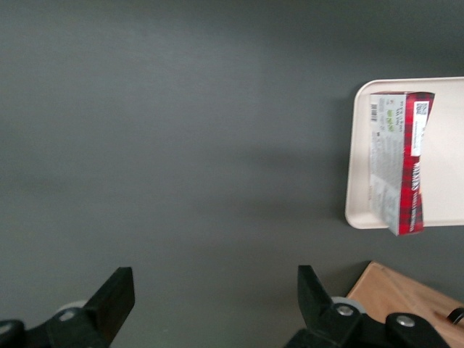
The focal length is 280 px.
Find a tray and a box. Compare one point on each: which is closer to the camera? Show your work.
Tray: at (442, 157), depth ≈ 50.1 cm
Box: at (400, 114), depth ≈ 38.8 cm
Compare the depths: 38.8 < 50.1
Closer to the camera: box
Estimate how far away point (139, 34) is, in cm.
44.4
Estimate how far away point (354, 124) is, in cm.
48.1
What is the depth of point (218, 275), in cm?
56.6
